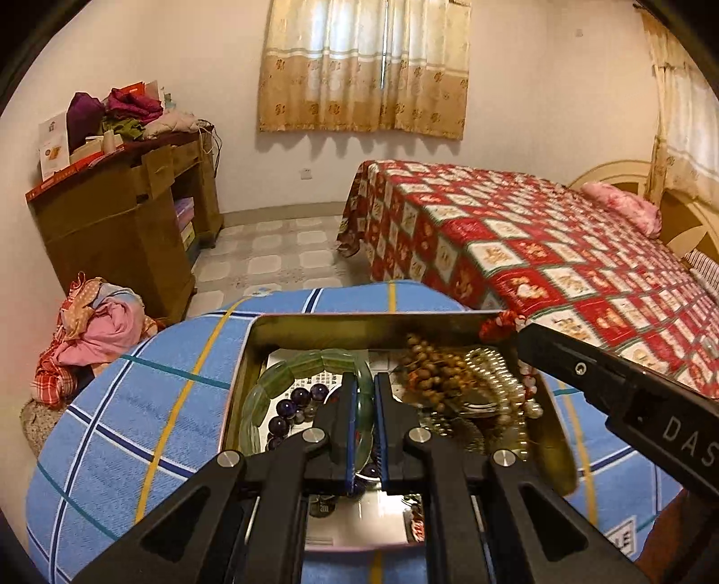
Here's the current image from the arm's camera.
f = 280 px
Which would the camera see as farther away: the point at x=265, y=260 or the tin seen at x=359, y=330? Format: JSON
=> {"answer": "point at x=265, y=260"}
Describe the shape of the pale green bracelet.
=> It is a round ring made of chunky segments.
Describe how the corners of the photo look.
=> The corners are dark and rounded off, as with a wide-angle lens.
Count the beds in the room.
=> One bed
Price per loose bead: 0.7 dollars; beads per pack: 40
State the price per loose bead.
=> 0.7 dollars
